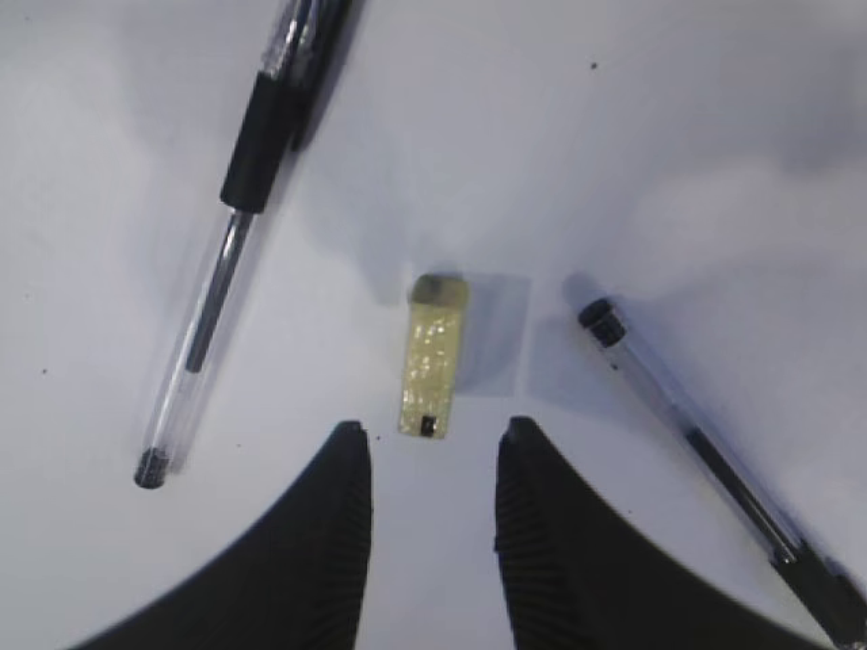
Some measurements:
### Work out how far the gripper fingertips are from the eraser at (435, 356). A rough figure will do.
Approximately 0.03 m.

